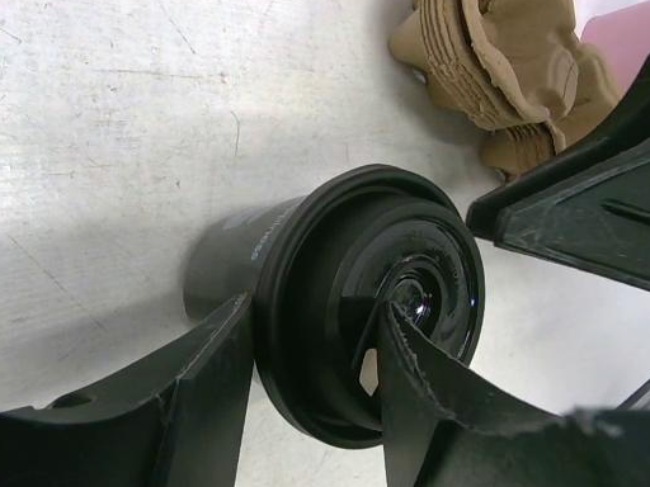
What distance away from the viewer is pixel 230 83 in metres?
0.228

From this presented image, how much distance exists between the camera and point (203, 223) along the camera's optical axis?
0.222 m

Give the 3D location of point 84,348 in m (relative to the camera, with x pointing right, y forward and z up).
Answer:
(-0.093, 0.192, -0.040)

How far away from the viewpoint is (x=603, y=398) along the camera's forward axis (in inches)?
19.79

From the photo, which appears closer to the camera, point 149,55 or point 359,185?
point 359,185

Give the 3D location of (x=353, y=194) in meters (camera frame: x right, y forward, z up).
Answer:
(0.009, 0.151, 0.015)

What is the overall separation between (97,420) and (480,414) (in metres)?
0.049

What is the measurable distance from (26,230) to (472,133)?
277 millimetres

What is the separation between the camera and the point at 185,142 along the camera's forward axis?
216mm

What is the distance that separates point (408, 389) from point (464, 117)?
289 millimetres

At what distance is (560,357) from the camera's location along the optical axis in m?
0.438

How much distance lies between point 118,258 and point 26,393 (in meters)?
0.059

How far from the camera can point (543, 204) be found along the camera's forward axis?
16.4cm

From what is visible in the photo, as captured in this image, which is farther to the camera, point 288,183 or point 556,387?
point 556,387

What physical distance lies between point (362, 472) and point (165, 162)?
20.4cm

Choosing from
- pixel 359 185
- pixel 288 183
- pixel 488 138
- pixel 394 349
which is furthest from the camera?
pixel 488 138

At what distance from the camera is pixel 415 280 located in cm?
15.2

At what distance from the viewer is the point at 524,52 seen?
29.5 cm

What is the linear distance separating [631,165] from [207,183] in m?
0.164

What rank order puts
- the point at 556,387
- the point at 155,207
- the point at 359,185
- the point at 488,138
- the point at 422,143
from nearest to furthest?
1. the point at 359,185
2. the point at 155,207
3. the point at 422,143
4. the point at 488,138
5. the point at 556,387

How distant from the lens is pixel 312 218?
14.2 cm

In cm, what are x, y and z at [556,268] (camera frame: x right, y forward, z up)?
(20.0, 42.8, -2.1)
